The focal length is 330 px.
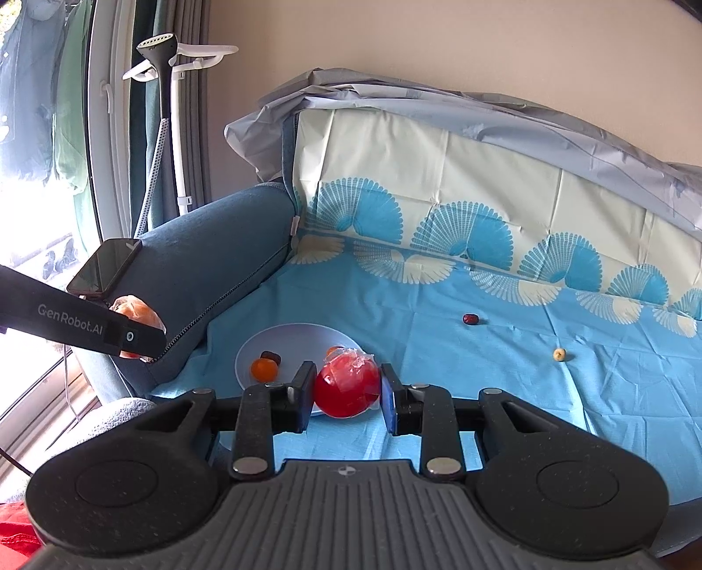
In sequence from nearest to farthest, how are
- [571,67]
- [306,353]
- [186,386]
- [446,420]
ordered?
[446,420] < [186,386] < [306,353] < [571,67]

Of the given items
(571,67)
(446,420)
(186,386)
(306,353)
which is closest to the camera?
(446,420)

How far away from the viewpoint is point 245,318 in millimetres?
589

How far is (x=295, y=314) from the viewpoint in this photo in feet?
2.02

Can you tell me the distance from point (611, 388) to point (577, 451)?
60.4cm

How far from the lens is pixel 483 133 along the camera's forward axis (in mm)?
690

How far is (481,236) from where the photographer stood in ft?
2.57

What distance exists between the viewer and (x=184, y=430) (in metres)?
0.07

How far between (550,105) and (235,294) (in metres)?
0.98

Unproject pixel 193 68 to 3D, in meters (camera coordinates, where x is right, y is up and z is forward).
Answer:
(-0.434, 0.630, 0.681)

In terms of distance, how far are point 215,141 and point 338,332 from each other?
37.90 inches

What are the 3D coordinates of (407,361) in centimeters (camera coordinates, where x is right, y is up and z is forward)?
(9.7, -11.2, 52.5)

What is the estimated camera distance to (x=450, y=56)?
73.3cm

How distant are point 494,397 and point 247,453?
0.07 metres

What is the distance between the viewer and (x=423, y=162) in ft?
2.51

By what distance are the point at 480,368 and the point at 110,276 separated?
0.59 m

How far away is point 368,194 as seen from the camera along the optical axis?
0.82 meters

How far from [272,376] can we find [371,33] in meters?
0.97

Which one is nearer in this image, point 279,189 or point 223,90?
point 279,189

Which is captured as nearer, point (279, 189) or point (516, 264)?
point (516, 264)

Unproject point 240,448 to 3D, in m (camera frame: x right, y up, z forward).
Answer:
(-0.024, -0.034, 0.063)

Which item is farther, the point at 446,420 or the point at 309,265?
the point at 309,265

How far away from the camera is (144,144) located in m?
0.83
